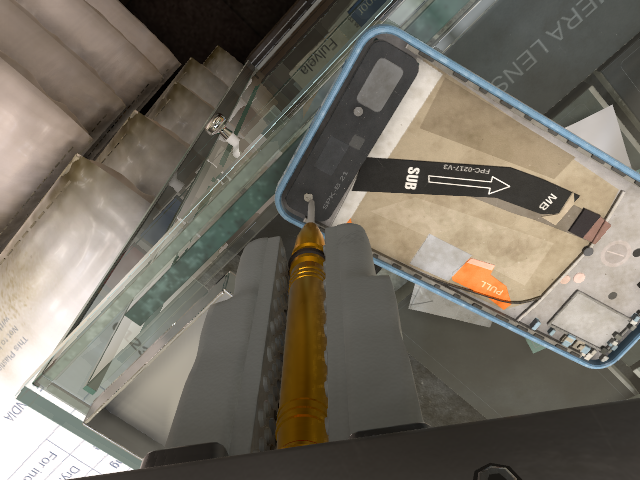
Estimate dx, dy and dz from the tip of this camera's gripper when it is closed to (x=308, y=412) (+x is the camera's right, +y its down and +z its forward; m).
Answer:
(0.001, 0.023, -0.058)

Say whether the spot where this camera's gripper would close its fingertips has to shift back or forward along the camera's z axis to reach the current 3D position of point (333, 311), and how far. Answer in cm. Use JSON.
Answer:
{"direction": "back", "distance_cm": 4.1}

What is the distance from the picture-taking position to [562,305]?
0.704 feet

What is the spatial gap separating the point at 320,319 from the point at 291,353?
0.043 feet

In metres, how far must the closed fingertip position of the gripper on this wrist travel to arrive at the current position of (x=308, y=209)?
0.033

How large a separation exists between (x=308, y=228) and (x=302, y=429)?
77mm

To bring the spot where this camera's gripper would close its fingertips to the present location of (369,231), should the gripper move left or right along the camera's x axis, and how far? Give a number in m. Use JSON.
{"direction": "right", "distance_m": 0.020}

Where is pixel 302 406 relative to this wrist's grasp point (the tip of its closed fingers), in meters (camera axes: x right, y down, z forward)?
(0.000, 0.022, -0.056)

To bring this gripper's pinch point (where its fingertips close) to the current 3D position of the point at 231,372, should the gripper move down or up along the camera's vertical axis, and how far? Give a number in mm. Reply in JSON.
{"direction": "down", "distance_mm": 17}

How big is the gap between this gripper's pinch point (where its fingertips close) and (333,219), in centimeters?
4.8

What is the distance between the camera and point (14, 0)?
2.261 feet

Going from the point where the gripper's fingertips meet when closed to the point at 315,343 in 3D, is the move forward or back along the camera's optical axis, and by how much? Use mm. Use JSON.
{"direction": "back", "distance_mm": 40}

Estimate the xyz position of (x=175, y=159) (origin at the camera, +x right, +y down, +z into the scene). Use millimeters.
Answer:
(-147, -82, 569)

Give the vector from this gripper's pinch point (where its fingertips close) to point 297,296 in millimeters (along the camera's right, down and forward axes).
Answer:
(-2, 7, -24)

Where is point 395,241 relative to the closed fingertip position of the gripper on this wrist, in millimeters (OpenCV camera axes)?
(30, -6, 49)

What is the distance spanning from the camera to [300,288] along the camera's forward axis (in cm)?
13.1

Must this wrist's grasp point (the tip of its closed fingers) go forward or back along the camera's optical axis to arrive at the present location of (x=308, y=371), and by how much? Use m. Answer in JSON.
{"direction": "back", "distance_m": 0.048}

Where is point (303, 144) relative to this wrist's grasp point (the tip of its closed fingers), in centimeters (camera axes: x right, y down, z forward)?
(-0.3, -3.7, 2.9)

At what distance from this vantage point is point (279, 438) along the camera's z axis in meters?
0.094
